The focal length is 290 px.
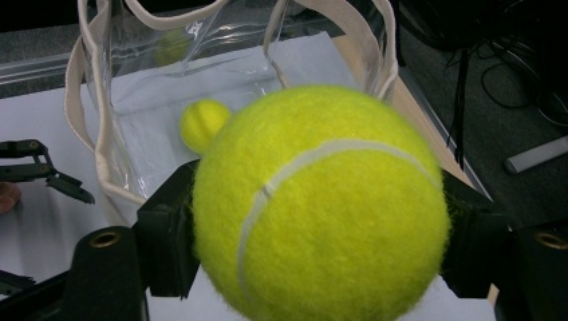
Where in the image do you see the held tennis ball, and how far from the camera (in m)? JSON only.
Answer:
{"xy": [319, 203], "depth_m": 0.056}

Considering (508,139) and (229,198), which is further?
(508,139)

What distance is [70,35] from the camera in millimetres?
1193

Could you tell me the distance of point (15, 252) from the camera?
0.30 m

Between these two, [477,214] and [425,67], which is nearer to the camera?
[477,214]

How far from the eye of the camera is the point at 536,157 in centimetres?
123.2

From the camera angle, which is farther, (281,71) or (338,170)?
(281,71)

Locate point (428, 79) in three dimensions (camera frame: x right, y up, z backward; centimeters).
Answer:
(69.1, 38.6, -138.6)

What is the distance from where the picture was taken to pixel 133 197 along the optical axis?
0.14 metres

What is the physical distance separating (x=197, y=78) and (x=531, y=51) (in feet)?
6.19

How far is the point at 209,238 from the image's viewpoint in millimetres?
65

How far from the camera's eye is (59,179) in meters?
0.25

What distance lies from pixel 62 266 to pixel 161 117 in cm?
20.4

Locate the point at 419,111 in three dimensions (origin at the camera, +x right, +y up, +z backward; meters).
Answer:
(0.229, 0.081, -0.486)

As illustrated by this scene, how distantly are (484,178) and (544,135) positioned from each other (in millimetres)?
444

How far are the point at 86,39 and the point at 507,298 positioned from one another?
0.753 feet

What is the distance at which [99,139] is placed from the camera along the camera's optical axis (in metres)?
0.14

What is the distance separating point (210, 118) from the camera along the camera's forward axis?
33.2 centimetres
